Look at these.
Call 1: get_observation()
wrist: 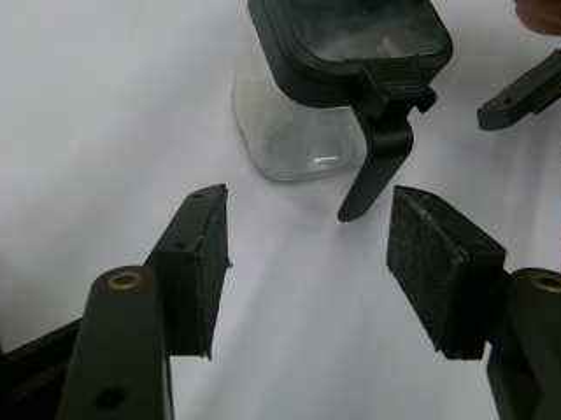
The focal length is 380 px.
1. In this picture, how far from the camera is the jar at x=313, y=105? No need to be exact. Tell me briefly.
About 15 centimetres from the camera.
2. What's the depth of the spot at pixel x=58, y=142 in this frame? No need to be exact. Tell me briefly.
It's about 19 centimetres away.
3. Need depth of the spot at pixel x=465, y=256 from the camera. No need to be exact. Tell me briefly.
7 centimetres, roughly.
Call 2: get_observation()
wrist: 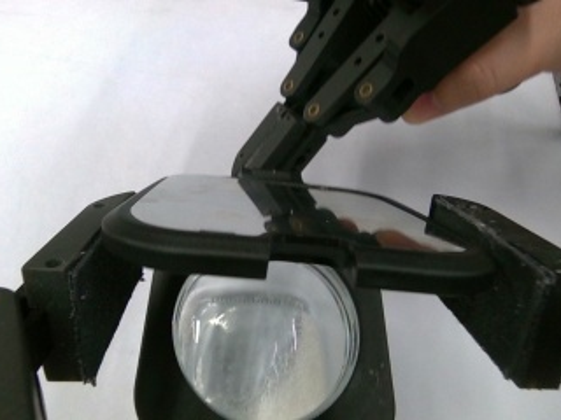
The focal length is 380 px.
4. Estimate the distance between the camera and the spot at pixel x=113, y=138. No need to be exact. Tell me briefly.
Close to 24 centimetres.
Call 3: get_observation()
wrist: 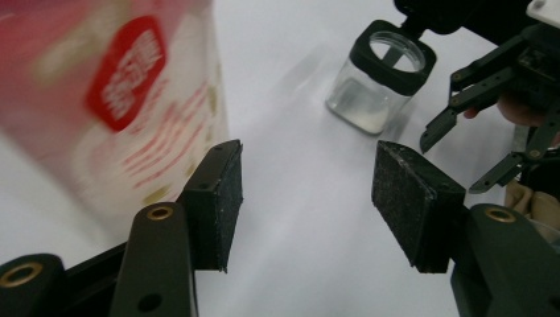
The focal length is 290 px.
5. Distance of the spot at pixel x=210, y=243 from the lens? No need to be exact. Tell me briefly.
It's about 8 centimetres away.
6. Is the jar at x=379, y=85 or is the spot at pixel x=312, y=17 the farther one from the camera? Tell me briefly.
Looks like the spot at pixel x=312, y=17.
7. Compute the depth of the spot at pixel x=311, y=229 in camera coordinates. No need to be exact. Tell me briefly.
The spot at pixel x=311, y=229 sits about 25 centimetres away.
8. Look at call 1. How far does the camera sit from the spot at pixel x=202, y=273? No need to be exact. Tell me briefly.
Close to 8 centimetres.
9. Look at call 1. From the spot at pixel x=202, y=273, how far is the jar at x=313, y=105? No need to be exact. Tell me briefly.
Somewhere around 9 centimetres.
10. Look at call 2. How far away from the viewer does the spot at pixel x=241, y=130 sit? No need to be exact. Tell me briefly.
25 centimetres, roughly.
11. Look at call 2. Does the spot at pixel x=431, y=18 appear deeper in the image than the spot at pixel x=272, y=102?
No
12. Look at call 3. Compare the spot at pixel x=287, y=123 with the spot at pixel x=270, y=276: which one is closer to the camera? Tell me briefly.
The spot at pixel x=270, y=276 is nearer the lens.
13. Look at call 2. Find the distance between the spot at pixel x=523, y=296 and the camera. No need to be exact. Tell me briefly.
Close to 7 centimetres.
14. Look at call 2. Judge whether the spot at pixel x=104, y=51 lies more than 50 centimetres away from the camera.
No
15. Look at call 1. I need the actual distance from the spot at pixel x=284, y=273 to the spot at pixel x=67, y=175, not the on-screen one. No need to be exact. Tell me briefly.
Approximately 12 centimetres.
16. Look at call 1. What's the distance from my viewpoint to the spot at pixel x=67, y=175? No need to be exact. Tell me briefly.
Maybe 19 centimetres.
